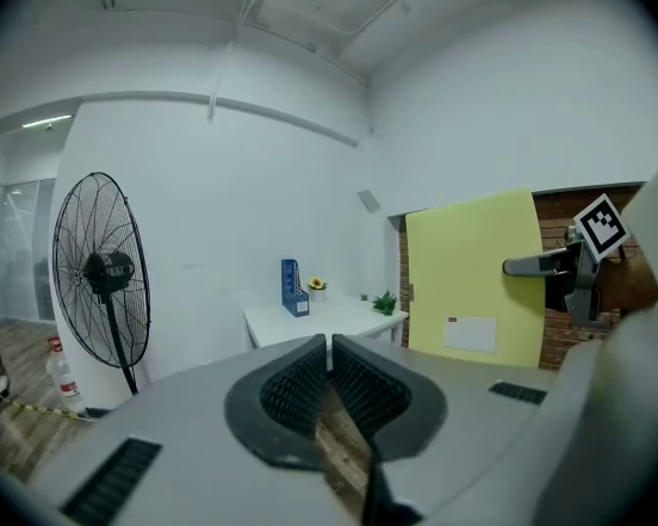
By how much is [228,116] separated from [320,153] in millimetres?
724

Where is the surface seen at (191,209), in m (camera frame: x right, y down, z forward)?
(-0.768, -0.288, 0.825)

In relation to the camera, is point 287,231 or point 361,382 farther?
point 287,231

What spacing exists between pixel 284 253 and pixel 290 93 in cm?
123.5

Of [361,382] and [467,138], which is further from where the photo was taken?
[467,138]

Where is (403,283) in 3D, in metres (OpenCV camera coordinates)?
(0.667, 0.188, 1.554)

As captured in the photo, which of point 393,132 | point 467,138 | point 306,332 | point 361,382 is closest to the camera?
point 361,382

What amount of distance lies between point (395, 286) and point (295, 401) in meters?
1.616

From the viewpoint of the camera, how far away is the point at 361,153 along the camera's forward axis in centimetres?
144.1

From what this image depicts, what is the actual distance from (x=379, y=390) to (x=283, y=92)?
5.430 feet

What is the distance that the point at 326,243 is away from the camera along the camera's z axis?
1330 millimetres

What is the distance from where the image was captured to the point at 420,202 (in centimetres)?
126.0

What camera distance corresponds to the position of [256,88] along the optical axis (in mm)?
877

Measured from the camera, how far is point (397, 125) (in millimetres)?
1282

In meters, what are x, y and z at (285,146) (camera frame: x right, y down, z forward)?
(-0.308, -0.828, 1.104)

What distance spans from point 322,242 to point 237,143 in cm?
89.4

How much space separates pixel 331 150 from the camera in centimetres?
132.4

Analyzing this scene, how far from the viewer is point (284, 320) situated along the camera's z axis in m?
0.895

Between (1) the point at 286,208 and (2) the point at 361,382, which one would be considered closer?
(2) the point at 361,382

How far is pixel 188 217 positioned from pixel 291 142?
2.838 feet

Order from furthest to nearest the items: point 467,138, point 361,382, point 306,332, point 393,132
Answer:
point 393,132 > point 467,138 > point 306,332 > point 361,382

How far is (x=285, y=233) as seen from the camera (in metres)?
1.150

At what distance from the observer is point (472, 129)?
33.63 inches
